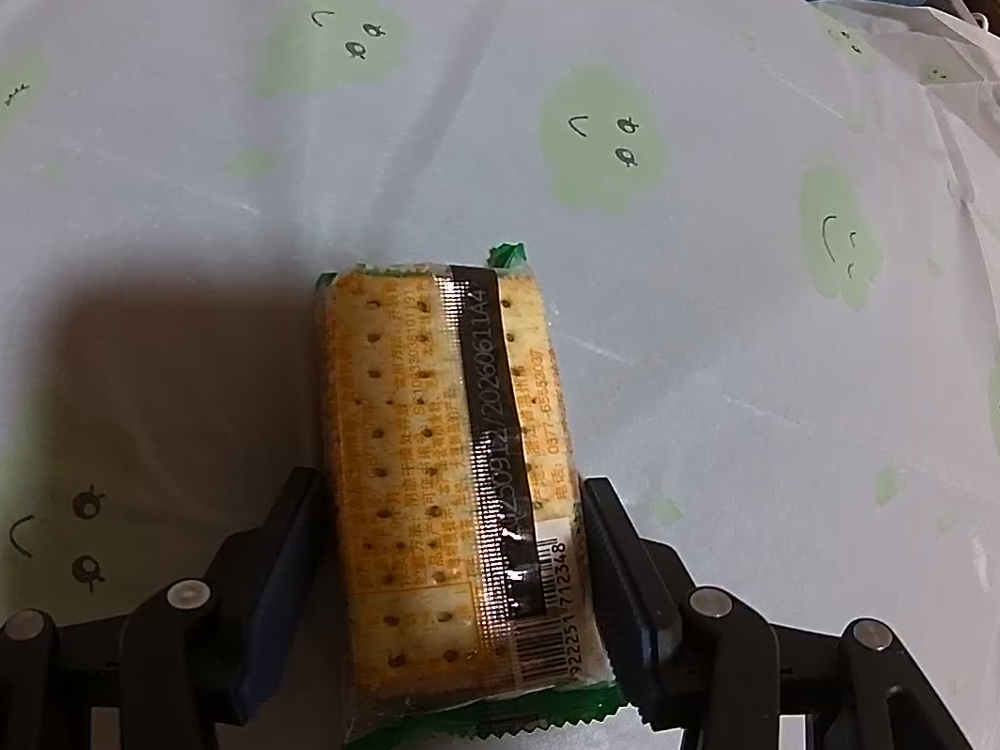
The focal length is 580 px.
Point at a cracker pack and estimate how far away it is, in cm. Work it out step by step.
Pixel: (445, 477)
Edges: (335, 509), (577, 472)
Size in pixels = √((577 - 335)² + (509 - 472)²) = 245 px
Physical size ≈ 4.3 cm
Distance = focal length × physical size / size in pixels = 580 × 4.3 / 245 = 10.2 cm
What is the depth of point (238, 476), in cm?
11.5
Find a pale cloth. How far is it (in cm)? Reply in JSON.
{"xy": [408, 73], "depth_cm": 17.0}
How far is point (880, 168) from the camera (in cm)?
20.2
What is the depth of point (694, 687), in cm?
6.0
